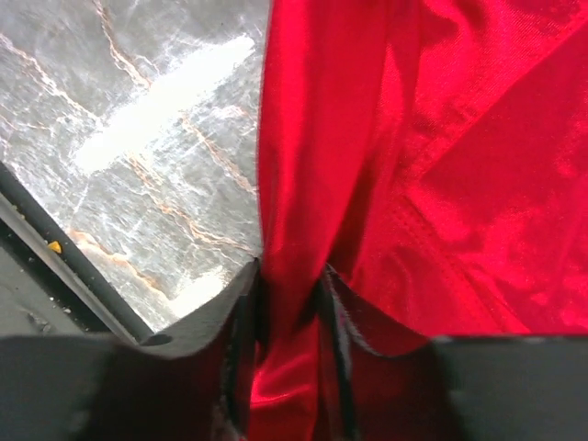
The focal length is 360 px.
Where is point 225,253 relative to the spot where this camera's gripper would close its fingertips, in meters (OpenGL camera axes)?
(-0.026, 0.007, -0.004)

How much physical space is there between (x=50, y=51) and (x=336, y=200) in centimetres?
11.9

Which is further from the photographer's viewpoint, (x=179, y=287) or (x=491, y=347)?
(x=179, y=287)

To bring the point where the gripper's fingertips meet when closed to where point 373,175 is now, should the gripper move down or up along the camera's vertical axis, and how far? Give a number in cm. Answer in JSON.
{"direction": "up", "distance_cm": 3.9}

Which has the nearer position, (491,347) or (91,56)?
(491,347)

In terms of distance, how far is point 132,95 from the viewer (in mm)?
136

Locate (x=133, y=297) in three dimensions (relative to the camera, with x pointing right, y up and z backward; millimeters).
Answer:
(-70, -33, -157)

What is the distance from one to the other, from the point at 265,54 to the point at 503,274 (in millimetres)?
132

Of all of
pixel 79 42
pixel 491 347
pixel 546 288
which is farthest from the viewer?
pixel 546 288

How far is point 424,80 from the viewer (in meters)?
0.13

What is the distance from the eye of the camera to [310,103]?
130mm

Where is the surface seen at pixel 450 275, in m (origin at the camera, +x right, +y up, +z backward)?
(0.066, -0.022, -0.149)

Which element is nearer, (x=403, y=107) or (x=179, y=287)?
(x=403, y=107)

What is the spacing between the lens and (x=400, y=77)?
5.20 inches

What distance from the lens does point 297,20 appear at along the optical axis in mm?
125

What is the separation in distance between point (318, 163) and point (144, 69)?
7.4 cm

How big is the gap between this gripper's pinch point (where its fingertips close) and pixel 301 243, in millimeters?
21

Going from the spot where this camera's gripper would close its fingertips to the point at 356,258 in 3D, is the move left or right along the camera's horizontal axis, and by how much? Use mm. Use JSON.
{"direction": "right", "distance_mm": 28}

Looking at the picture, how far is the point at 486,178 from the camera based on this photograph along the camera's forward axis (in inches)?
5.59

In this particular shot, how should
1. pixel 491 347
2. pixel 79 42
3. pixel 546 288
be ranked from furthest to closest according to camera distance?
1. pixel 546 288
2. pixel 79 42
3. pixel 491 347

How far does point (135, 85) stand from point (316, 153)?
73 mm

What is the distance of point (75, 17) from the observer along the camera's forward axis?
128 mm

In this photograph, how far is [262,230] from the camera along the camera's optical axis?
0.493 ft

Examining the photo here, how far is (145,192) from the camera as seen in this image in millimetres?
145

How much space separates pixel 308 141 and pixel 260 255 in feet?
0.17

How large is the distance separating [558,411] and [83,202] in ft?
0.53

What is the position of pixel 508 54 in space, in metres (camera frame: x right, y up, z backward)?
(0.079, 0.061, -0.130)
